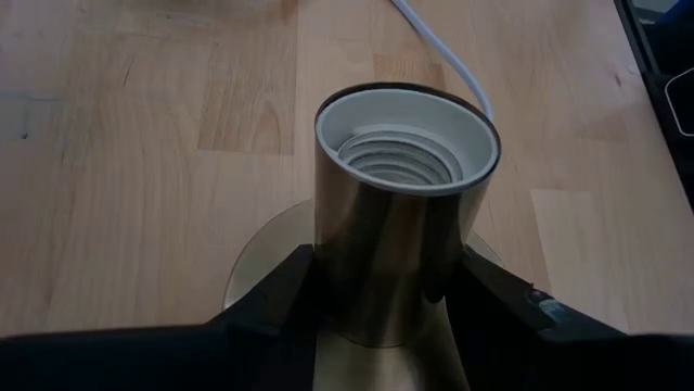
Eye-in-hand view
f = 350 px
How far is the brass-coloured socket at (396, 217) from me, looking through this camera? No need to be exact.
3 inches

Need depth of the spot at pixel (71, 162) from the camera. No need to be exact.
6 inches

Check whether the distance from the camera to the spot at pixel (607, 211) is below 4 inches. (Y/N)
N

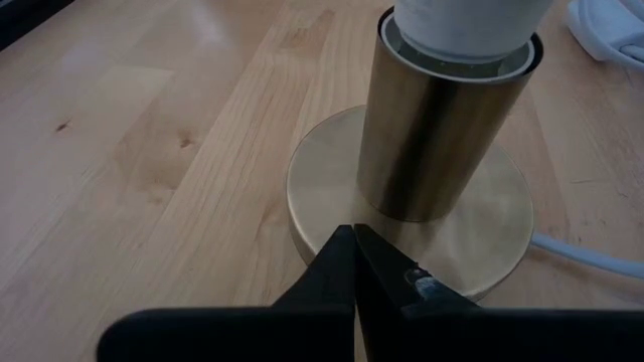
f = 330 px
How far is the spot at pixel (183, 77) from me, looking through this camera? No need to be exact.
8 inches

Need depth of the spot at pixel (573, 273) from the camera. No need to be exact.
5 inches

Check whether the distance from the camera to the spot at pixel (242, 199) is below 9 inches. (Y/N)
Y

